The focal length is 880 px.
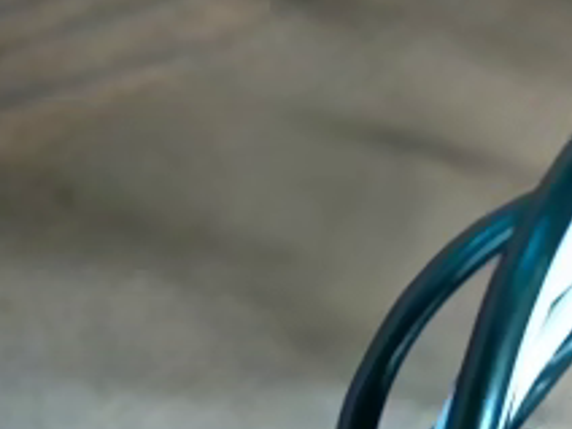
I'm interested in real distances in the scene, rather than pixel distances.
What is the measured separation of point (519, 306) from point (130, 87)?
0.237 metres

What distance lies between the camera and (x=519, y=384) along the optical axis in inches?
3.50

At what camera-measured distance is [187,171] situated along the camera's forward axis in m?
0.305

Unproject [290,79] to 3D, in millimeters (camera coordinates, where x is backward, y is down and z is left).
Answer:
(-320, -48, -3)

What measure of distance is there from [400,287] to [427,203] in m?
0.034

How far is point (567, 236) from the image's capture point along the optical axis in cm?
9.0

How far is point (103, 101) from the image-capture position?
0.304 meters

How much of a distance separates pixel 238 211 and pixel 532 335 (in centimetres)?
22.1

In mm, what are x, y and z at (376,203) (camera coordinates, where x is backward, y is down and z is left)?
(-317, -4, -34)

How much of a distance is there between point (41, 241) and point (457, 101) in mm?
156

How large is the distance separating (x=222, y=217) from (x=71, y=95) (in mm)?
62

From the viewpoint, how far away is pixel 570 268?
93 millimetres

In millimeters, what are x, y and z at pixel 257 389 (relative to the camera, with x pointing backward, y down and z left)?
(-295, 58, 8)

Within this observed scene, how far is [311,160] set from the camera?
316 millimetres

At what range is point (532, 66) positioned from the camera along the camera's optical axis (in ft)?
1.130

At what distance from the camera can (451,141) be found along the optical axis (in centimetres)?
32.9

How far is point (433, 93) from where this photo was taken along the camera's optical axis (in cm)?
33.1

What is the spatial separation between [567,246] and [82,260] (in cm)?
22.1
